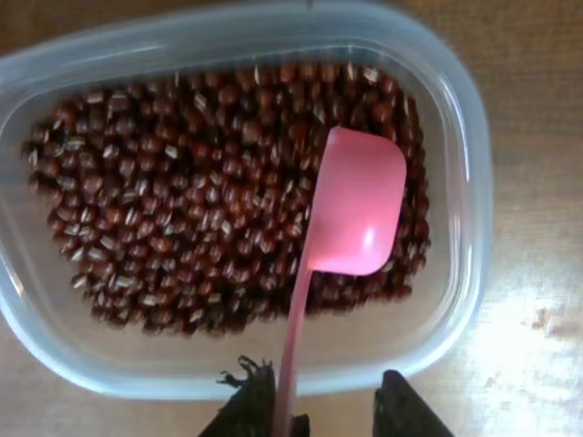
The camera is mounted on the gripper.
If I jog the gripper right, will it be heading away from the bowl at (396, 335)?
=> Nope.
To get to the bowl at (396, 335), which way along the depth axis does the scoop at (356, 203) move, closer to the camera or farther from it?
=> farther
Does the scoop at (356, 203) lie more than 0.51 in from the gripper's line of approach?
=> Yep.
To reach the scoop at (356, 203) in this image, which way should the bowl at (396, 335) go vertically?
=> up
